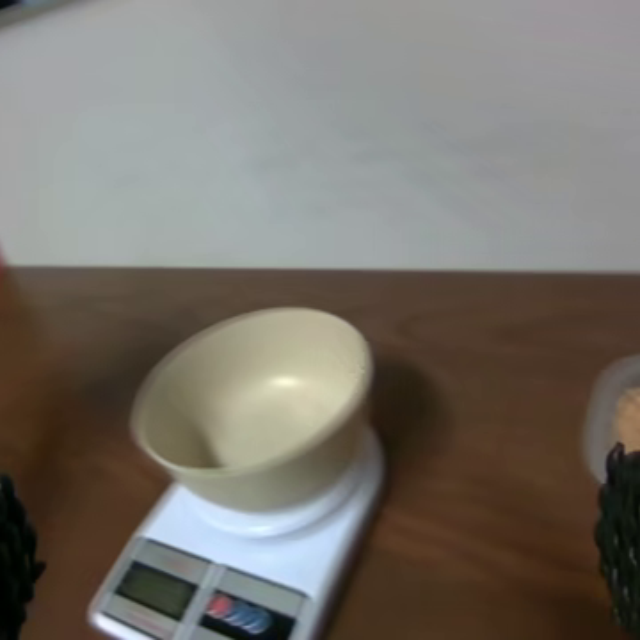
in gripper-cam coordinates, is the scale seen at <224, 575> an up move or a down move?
Needs to go down.
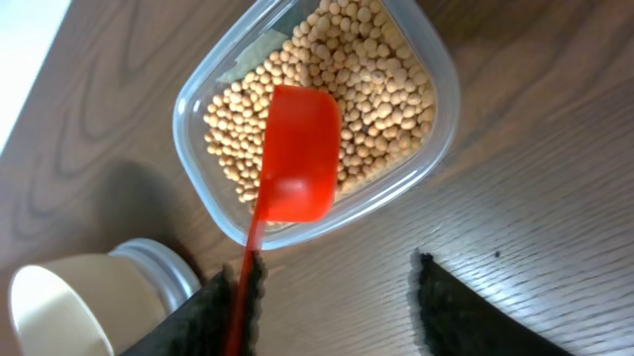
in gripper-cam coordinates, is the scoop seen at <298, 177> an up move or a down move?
Needs to go up.
